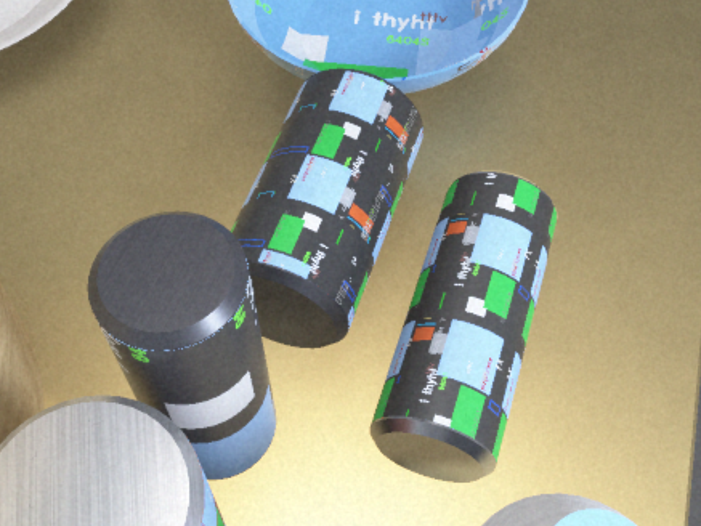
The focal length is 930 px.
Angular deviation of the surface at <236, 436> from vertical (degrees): 0
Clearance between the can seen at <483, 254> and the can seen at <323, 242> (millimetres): 20
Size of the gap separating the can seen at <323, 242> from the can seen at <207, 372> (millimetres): 19
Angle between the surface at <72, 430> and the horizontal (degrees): 0
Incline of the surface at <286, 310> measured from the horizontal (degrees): 90
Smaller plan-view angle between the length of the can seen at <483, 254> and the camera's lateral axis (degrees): 72
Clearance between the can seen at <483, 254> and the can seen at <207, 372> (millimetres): 42
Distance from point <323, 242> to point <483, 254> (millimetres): 69
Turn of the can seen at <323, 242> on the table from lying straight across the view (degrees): 71
